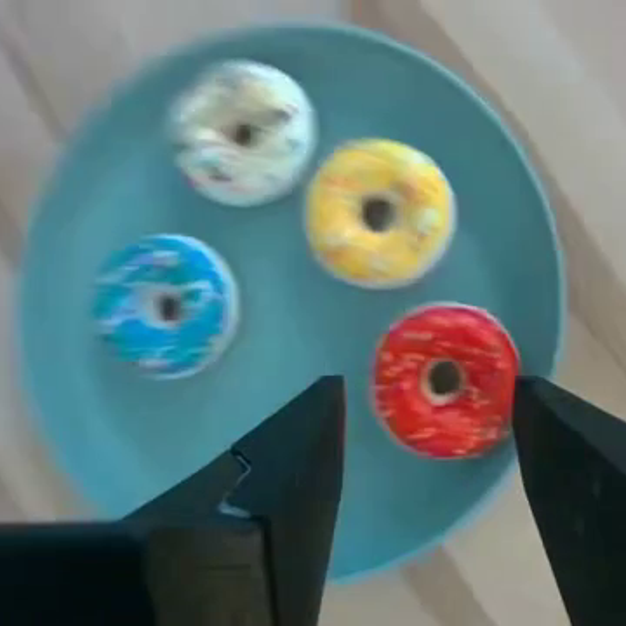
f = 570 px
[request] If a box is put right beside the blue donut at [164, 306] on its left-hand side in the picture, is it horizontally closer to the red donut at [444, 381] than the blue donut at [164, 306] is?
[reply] No
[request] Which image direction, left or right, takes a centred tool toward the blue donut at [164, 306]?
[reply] Left
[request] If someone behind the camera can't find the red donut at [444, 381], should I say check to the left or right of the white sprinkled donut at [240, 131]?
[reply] Right
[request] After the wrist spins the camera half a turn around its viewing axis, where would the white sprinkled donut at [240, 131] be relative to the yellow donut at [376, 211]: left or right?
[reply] Right
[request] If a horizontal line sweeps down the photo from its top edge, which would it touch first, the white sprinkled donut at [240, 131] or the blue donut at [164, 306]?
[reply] The white sprinkled donut
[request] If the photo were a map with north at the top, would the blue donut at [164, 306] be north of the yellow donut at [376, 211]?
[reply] No
